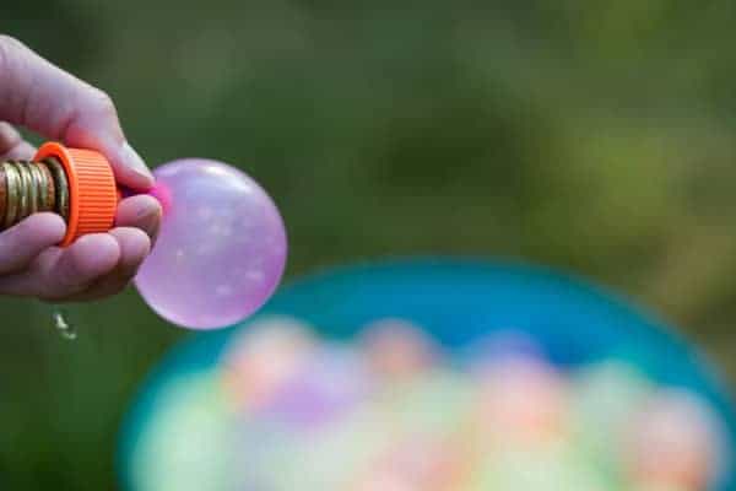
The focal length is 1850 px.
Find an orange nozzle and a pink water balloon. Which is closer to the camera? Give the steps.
Orange nozzle: pixel (85, 189), depth ≈ 63.1 cm
Pink water balloon: pixel (211, 246), depth ≈ 69.6 cm
Depths: 63.1 < 69.6
Answer: orange nozzle
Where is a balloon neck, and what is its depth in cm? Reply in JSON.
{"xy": [152, 192], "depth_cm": 68.2}
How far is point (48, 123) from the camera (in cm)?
71.7
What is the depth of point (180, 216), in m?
0.70
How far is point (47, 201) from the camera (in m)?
0.63
